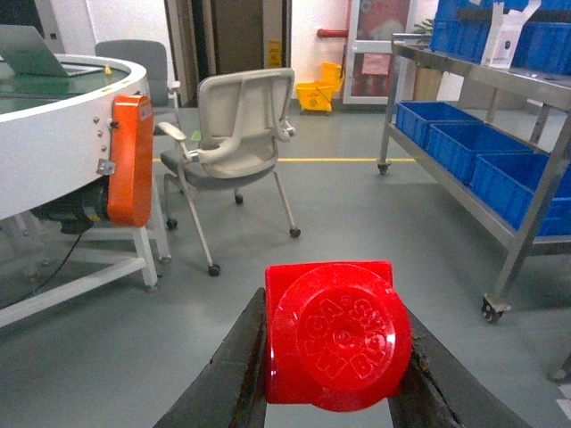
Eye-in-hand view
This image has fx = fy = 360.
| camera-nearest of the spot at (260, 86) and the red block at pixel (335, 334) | red block at pixel (335, 334) |
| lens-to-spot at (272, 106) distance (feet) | 4.8 |
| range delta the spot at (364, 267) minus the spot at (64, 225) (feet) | -3.8 |
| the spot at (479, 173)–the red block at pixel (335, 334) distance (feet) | 5.6 |
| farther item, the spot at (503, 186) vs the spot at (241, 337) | spot at (503, 186) |
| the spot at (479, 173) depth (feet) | 5.1 |
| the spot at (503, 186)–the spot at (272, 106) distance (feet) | 3.2 |
